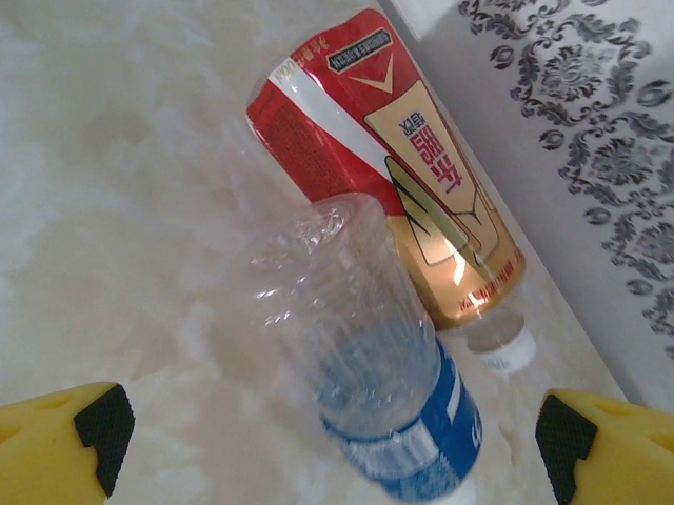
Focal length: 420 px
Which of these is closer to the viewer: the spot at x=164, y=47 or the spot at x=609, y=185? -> the spot at x=164, y=47
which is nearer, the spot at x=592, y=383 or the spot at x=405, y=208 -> the spot at x=405, y=208
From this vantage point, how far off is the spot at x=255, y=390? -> about 0.186 m
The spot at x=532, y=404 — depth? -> about 0.268 m
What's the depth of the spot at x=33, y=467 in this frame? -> about 0.066 m
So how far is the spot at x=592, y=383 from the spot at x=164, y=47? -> about 0.349 m
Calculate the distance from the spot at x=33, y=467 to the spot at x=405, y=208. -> about 0.141 m
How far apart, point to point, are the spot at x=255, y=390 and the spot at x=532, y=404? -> about 0.189 m
